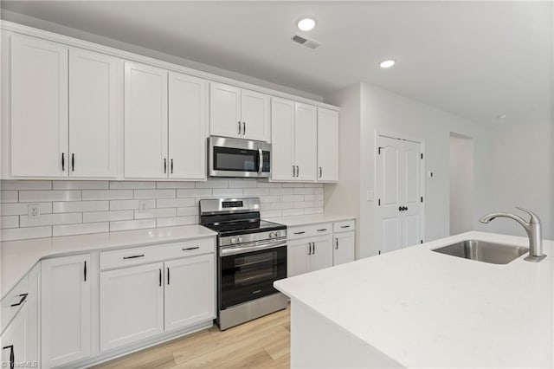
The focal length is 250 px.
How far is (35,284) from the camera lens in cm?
158

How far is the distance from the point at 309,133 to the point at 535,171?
18.0ft

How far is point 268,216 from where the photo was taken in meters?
3.35

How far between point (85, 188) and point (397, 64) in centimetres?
345

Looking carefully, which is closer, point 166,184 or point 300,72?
point 166,184

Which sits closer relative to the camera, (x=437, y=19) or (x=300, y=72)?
(x=437, y=19)

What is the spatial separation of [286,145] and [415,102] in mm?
2470

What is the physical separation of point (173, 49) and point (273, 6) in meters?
1.22

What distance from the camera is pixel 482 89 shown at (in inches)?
146

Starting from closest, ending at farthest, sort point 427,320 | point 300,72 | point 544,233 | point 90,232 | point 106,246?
point 427,320 → point 106,246 → point 90,232 → point 300,72 → point 544,233

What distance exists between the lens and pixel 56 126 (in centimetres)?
193

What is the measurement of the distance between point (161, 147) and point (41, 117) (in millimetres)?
839

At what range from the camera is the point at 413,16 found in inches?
80.1

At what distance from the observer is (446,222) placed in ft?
15.4

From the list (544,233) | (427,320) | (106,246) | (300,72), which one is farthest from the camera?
(544,233)

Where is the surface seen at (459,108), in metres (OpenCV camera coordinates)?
(3.30, -1.37, 4.58)

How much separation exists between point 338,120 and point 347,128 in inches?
8.1

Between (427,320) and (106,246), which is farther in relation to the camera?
(106,246)

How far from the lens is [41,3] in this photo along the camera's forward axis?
192cm

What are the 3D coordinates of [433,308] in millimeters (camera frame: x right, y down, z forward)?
(577, 459, 936)

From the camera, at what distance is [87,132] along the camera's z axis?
204 cm

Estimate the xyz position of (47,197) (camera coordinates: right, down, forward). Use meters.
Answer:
(-1.90, 0.10, 2.10)

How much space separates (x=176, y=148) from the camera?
95.7 inches
